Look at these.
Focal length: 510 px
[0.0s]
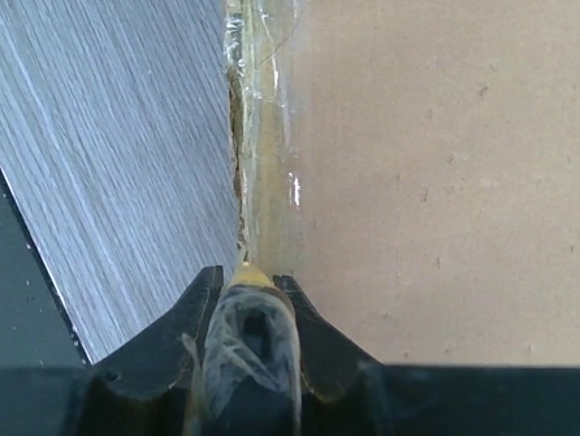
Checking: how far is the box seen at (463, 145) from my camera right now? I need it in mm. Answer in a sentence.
From the viewpoint of this photo, the box seen at (463, 145) is 203mm away.
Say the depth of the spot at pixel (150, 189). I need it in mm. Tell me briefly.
The depth at the spot at pixel (150, 189) is 239mm.
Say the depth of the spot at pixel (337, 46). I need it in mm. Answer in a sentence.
The picture puts the spot at pixel (337, 46) at a depth of 209mm.
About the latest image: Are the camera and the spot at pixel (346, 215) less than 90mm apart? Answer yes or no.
No.
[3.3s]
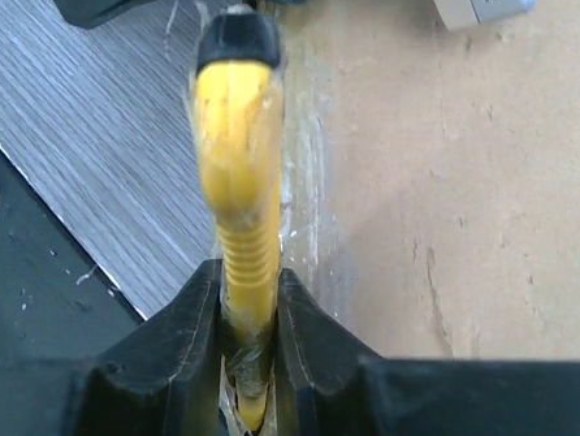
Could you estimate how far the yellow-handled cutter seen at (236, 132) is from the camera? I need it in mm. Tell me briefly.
The yellow-handled cutter seen at (236, 132) sits 68mm from the camera.
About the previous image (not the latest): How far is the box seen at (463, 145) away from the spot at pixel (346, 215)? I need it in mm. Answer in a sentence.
The distance separating the box seen at (463, 145) and the spot at pixel (346, 215) is roughly 54mm.
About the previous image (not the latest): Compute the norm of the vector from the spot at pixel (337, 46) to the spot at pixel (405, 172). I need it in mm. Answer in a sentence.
From the spot at pixel (337, 46) to the spot at pixel (405, 172) it is 58mm.
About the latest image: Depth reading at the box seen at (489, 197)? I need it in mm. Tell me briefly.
The box seen at (489, 197) sits 221mm from the camera.
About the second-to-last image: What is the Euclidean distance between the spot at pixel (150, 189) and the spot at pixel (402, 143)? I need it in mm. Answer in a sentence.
The Euclidean distance from the spot at pixel (150, 189) to the spot at pixel (402, 143) measures 117mm.
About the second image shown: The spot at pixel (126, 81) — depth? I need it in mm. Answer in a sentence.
Looking through the camera, the spot at pixel (126, 81) is about 225mm away.
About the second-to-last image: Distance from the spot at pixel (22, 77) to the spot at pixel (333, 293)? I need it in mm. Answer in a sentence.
The spot at pixel (22, 77) lies at a distance from the spot at pixel (333, 293) of about 174mm.
